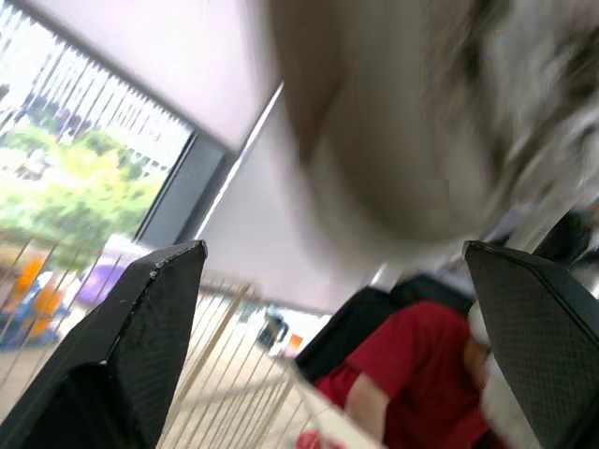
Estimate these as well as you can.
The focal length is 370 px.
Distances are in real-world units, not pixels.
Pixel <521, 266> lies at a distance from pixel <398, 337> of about 91.2 centimetres.
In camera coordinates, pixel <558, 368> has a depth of 6.6 centimetres.
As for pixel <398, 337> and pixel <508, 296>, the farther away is pixel <398, 337>.
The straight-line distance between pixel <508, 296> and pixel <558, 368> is 2.0 centimetres.
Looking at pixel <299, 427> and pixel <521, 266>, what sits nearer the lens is pixel <521, 266>.
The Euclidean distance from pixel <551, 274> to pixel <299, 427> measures 57.4 centimetres.
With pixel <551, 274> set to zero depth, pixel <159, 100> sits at 83.4 centimetres.
